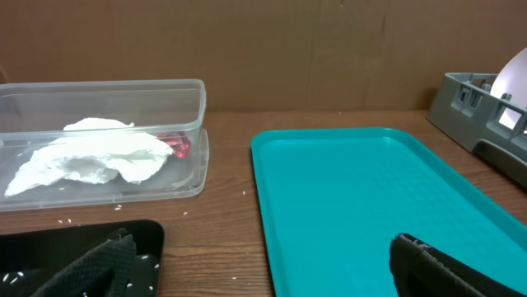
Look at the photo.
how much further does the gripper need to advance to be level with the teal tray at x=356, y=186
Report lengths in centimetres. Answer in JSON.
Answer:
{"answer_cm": 25.7}
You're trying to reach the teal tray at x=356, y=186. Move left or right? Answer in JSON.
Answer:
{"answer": "right"}
